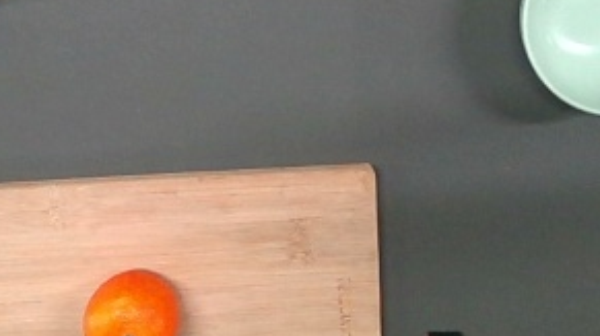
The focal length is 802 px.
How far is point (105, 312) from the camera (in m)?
0.558
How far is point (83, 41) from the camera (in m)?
0.586
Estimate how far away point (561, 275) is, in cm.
61.3
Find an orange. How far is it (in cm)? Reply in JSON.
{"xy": [130, 318], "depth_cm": 55.4}
